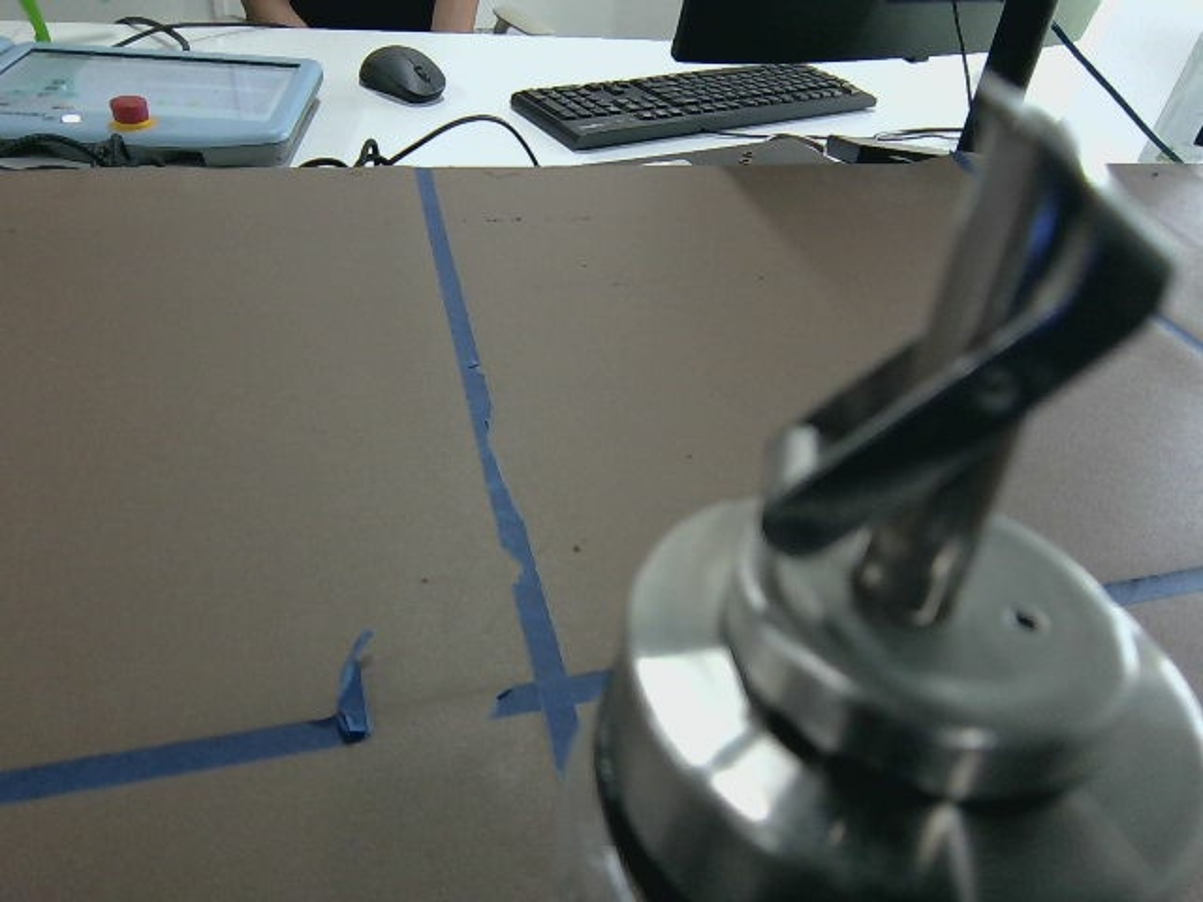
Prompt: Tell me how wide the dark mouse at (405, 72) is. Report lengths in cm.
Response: 9.4

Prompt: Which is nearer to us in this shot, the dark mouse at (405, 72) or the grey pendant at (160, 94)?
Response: grey pendant

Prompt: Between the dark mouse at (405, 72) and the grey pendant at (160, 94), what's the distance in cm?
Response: 25.4

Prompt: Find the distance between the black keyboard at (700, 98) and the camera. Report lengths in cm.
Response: 98.6

